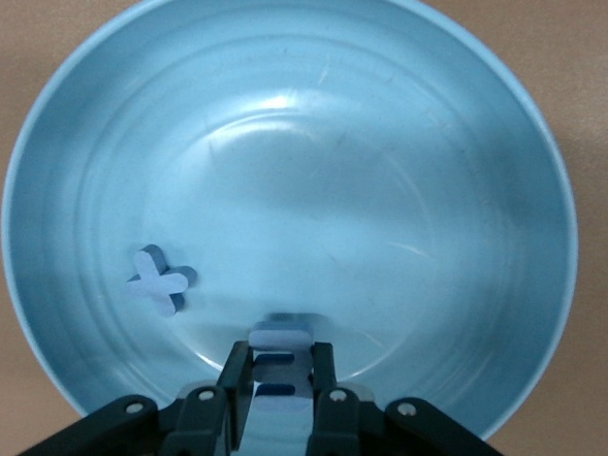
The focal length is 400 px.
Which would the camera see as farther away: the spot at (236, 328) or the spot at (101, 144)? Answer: the spot at (236, 328)
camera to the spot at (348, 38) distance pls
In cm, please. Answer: 12.9 cm
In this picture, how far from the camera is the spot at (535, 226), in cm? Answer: 13.7 cm
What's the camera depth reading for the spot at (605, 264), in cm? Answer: 15.9 cm
